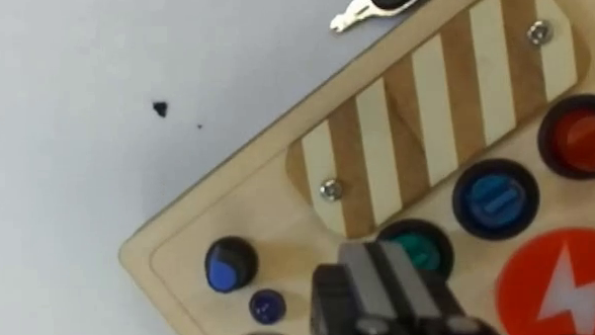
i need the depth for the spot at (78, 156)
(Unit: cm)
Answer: 25.0 centimetres
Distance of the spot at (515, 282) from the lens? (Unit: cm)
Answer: 21.2 centimetres
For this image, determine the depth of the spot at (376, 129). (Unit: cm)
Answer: 20.5 centimetres
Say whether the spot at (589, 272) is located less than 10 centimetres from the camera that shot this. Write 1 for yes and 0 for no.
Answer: 0
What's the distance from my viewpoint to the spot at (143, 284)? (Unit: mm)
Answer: 220 millimetres
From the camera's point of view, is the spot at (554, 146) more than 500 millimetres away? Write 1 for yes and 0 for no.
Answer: 0
